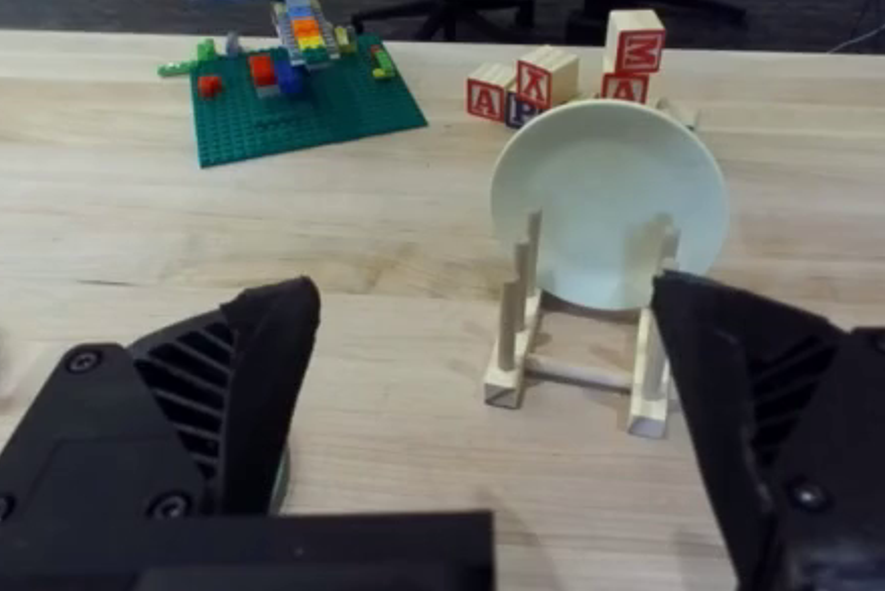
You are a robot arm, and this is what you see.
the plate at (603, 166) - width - 0.109 m
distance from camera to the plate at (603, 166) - 0.342 m
